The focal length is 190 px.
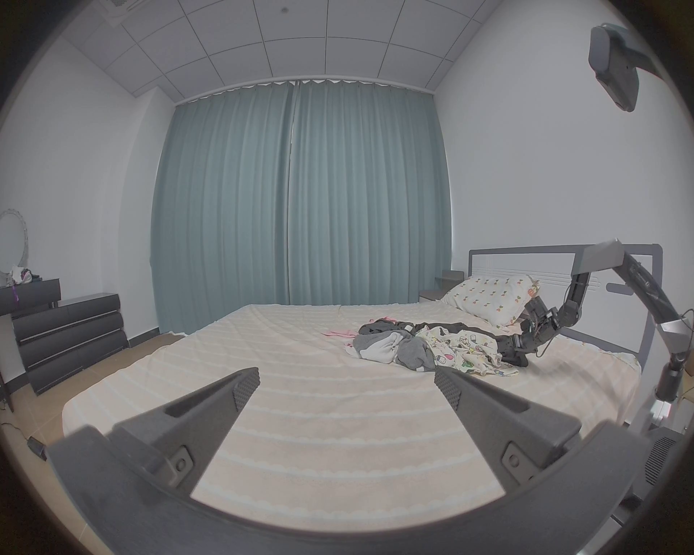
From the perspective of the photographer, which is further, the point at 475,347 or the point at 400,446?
the point at 475,347

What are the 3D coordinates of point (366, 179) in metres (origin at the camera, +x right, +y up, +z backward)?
(0.201, 0.942, -1.689)

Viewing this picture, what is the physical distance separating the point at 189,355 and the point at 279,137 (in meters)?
1.97

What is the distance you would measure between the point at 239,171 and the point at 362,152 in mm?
1243

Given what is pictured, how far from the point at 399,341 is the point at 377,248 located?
123.6cm

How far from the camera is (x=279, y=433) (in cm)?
31.1

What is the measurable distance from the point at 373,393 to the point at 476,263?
1.49 m

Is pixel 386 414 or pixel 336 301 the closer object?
pixel 386 414

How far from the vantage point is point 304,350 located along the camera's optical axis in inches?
28.39

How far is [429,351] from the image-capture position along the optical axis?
0.58 m

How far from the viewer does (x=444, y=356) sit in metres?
0.54

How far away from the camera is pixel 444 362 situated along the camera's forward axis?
0.52m

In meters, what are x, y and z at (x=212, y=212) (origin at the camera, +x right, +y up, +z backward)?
(-1.326, 0.642, -1.575)

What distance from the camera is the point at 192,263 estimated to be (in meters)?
1.60

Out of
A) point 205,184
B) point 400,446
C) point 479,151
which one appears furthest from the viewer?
point 205,184

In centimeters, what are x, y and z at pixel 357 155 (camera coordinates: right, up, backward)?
(11.9, 120.6, -165.8)

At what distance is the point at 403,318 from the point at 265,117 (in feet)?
7.63

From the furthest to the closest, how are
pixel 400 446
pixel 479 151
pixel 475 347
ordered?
pixel 479 151 → pixel 475 347 → pixel 400 446

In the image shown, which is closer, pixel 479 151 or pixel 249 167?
pixel 479 151

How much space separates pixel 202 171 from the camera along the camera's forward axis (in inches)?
59.39

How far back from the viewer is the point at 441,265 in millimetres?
1890

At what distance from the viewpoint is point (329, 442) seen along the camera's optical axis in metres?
0.30

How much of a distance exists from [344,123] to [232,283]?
6.538 ft
